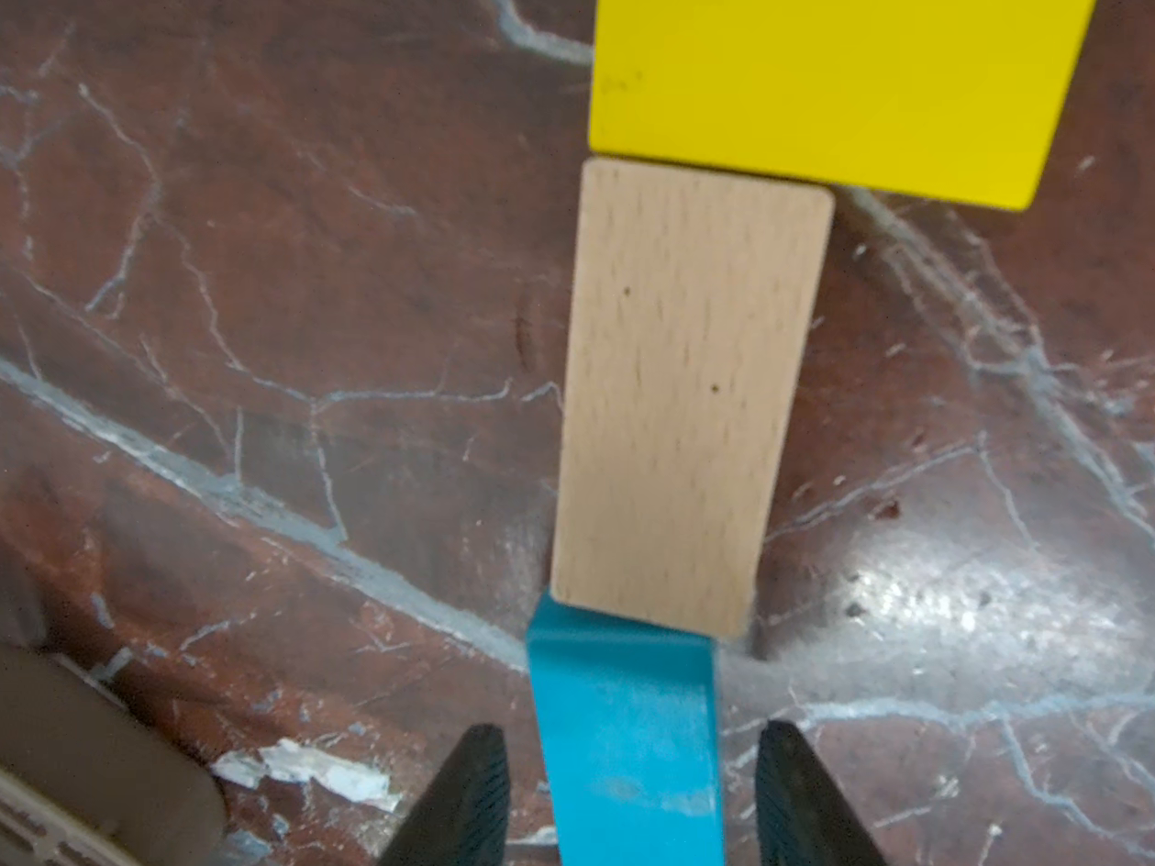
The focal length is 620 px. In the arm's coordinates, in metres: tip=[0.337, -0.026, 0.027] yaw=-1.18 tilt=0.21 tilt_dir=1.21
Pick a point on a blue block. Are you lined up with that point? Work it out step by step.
Blue block: pixel (627, 765)
Going straight down, the gripper lands at: (635, 741)
Error right in the image ≈ -0.002 m
Error up in the image ≈ -0.005 m
Image right, in the arm's axes = (cos(yaw), sin(yaw)) = (cos(-1.18), sin(-1.18)) = (0.381, -0.925)
Image up, in the arm's axes = (-sin(yaw), cos(yaw)) = (0.925, 0.381)
Move = error right × image right + error up × image up = -0.002 × (0.381, -0.925) + (-0.005) × (0.925, 0.381) = (-0.005, 0.000) m
New position = tip + move = (0.337, -0.026) + (-0.005, 0.000) = (0.332, -0.026) m
Distance to move = √((-0.005)² + 0.000²) = 0.005 m
Lined up (within 0.02 m)? 0.005 < 0.02, so yes
